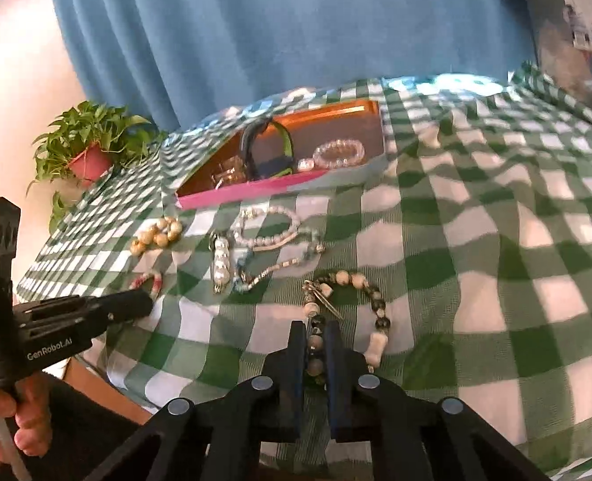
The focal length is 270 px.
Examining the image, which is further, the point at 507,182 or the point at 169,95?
the point at 169,95

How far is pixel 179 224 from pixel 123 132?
646mm

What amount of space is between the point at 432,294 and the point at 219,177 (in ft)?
0.976

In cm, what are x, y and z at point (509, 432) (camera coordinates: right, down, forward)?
(8.5, 7.6, 6.3)

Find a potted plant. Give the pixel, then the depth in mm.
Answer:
(90, 153), 593 mm

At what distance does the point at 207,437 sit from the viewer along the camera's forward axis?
59 millimetres

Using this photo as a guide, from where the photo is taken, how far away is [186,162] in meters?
0.463

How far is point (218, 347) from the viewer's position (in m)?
0.145

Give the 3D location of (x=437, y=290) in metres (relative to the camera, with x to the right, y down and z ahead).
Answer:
(0.069, 0.024, 0.119)

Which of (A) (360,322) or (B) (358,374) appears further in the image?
(A) (360,322)

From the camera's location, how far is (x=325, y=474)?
82 mm

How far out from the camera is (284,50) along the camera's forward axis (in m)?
0.542

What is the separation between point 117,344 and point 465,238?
25.9 centimetres

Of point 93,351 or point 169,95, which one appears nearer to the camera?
point 93,351

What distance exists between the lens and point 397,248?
157 millimetres

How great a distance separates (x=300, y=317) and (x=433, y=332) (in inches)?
2.79

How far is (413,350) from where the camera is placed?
0.338 feet

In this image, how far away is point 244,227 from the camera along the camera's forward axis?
234 mm
